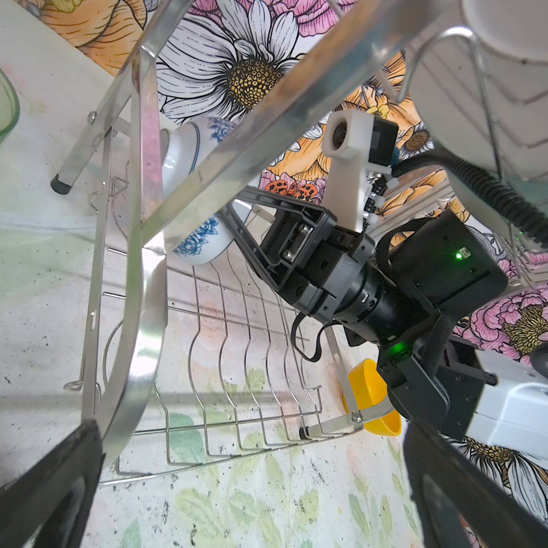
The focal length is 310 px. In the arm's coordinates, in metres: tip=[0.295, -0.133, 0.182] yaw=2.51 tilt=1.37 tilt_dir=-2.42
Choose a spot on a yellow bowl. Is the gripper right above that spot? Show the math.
Yellow bowl: at (367, 383)
Where the gripper would land: (31, 520)
Offset right in the picture ≈ 0.373 m
Offset up in the picture ≈ 0.186 m
Picture right, in the arm's axes = (cos(yaw), sin(yaw)) = (cos(2.51), sin(2.51)) = (-0.807, 0.590)
Picture up, in the arm's axes = (-sin(yaw), cos(yaw)) = (-0.590, -0.807)
Move = offset right × picture right + offset up × picture up = 0.373 × (-0.807, 0.590) + 0.186 × (-0.590, -0.807) = (-0.411, 0.070) m
Goal = tip + move = (0.295, -0.133) + (-0.411, 0.070) = (-0.116, -0.063) m
Length of the move = √((-0.411)² + 0.070²) = 0.417 m
Lined up (within 0.02 m)? 0.417 ≥ 0.02, so no
